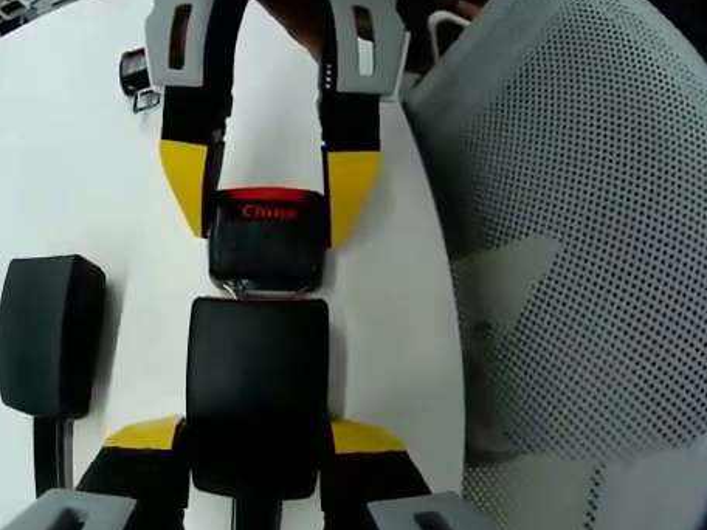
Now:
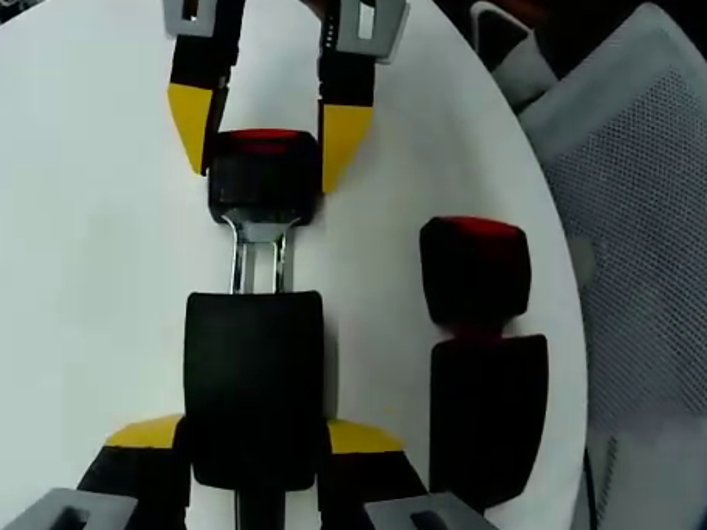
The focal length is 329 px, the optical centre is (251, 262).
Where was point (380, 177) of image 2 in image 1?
hidden
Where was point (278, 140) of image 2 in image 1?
moved
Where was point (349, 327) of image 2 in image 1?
[142, 299]
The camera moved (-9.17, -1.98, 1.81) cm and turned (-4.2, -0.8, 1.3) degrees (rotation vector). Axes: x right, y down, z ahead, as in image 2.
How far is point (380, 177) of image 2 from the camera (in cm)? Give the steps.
Match in image 1: hidden, so can't triangulate
Estimated depth ~ 15.9 cm
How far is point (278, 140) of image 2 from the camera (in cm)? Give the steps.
Match in image 1: it moved, so can't triangulate
Estimated depth ~ 14.2 cm
